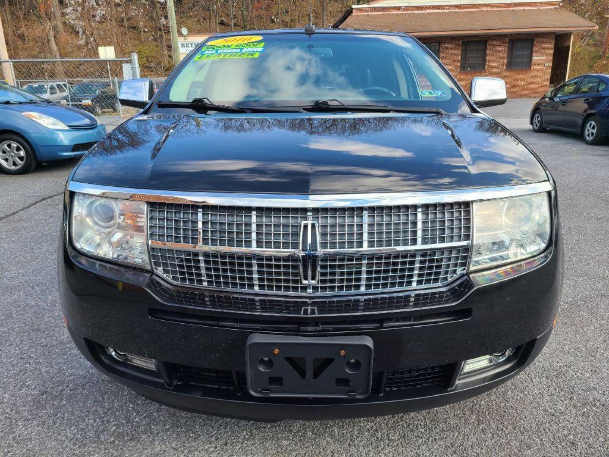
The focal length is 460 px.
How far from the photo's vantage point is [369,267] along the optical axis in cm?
146

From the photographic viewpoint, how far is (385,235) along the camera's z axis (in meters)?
1.44

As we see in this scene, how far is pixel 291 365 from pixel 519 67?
29.0 metres

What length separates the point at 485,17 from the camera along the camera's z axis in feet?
84.8

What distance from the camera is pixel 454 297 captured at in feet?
4.86

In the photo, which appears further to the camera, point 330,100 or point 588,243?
point 588,243

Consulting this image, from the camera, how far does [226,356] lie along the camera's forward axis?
57.9 inches

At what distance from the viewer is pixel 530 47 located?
25859 mm

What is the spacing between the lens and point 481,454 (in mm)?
1755

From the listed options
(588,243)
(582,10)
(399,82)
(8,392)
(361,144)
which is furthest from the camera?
(582,10)

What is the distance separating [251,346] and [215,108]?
55.9 inches

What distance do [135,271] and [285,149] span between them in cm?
67

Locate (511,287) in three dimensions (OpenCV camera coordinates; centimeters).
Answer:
(69, 19, 154)

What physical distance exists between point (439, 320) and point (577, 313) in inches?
72.3

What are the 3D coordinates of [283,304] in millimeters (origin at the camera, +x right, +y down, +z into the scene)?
(-66, 237, 1442)

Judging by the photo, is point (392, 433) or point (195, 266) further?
point (392, 433)

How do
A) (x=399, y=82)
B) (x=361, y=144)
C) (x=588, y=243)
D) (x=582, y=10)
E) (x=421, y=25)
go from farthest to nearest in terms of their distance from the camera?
(x=582, y=10), (x=421, y=25), (x=588, y=243), (x=399, y=82), (x=361, y=144)

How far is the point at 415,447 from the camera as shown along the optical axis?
1.79m

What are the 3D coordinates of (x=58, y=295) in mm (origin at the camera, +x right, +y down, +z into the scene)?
(-1634, 442, 3076)

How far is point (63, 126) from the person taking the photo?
22.5ft

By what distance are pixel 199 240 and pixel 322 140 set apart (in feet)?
2.12

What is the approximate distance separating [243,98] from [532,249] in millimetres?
1655

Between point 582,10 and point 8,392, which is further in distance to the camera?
point 582,10
